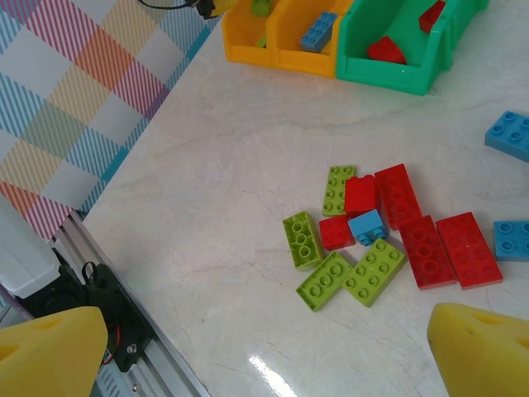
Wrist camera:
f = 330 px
Input: Rotating the picture 90 degrees counterclockwise, which would sit farther left, the blue brick @ (507, 136) or the lime green lego @ (369, 277)?
Output: the blue brick
Input: As the camera sees it, on which side, left or right, is the small lime green brick @ (306, 248) free to be touched without a sideways swipe also catching the blue brick @ (507, 136)?
Output: left
Input: To drag the lime green lego @ (369, 277) toward the centre of the photo, which way should it be pulled, left or right?
Output: left
Input: With scissors working up from the picture's bottom, which of the small lime green brick @ (306, 248) or the blue brick @ (507, 136) do they reach first?
Output: the small lime green brick
Input: Would a hand coming straight in from the right edge of the frame pass the small lime green brick @ (306, 248)'s horizontal position before reaching the blue brick @ (507, 136)'s?
Output: no
